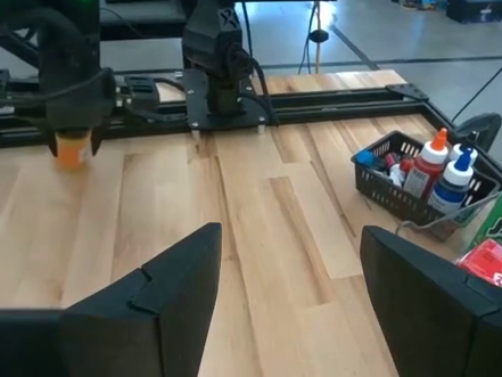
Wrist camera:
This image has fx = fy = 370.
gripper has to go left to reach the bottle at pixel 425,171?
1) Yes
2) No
2) No

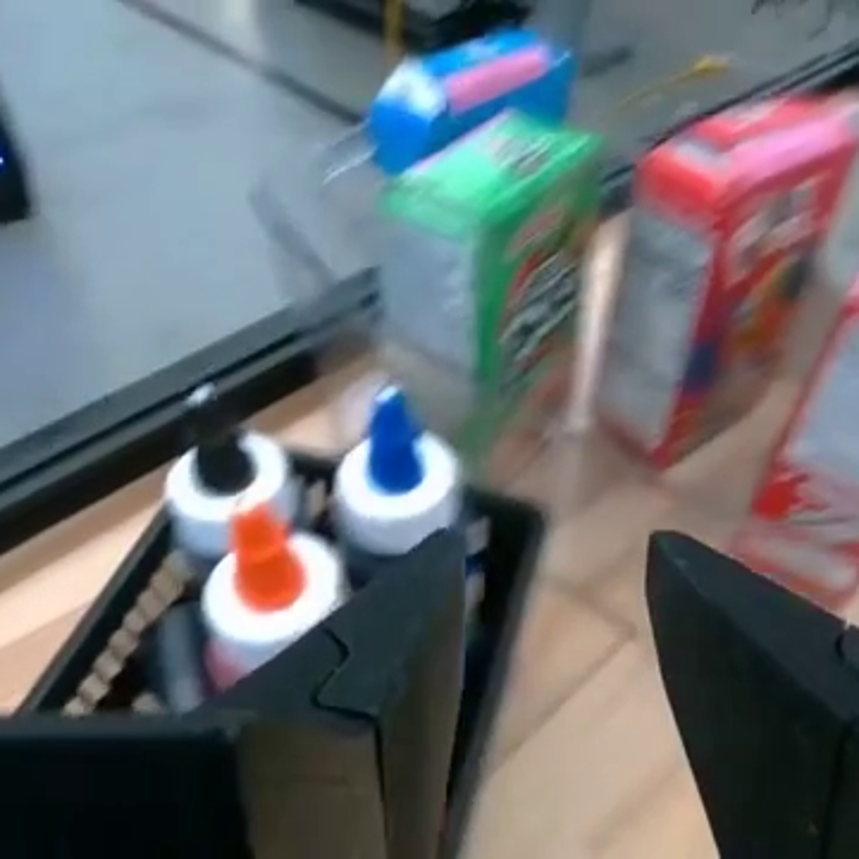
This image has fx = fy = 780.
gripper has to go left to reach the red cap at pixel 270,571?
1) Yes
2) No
1) Yes

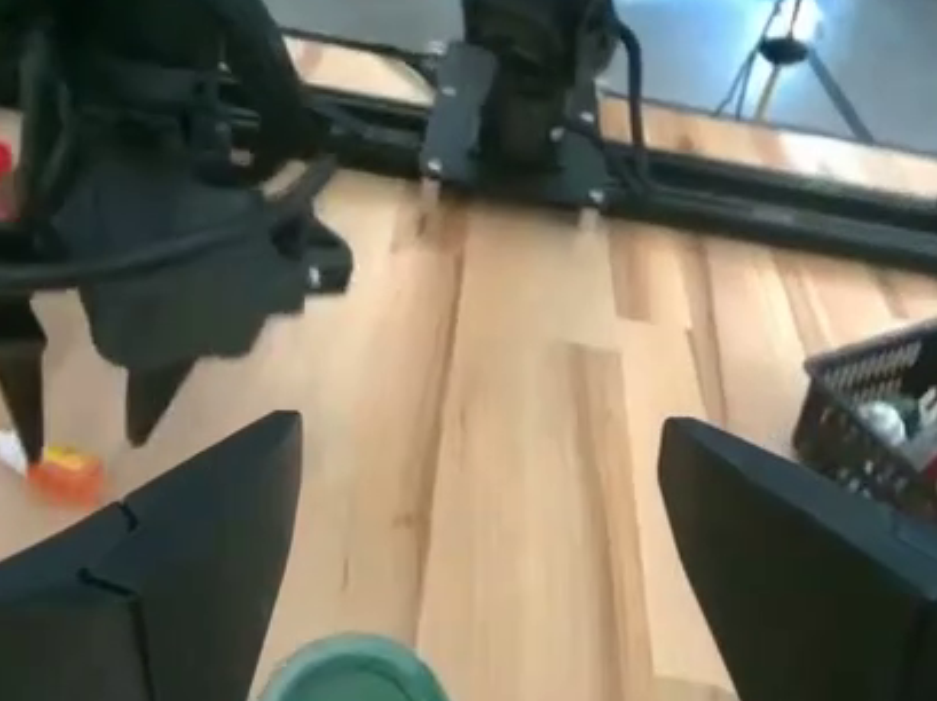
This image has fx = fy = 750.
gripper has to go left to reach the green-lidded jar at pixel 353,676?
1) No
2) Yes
2) Yes

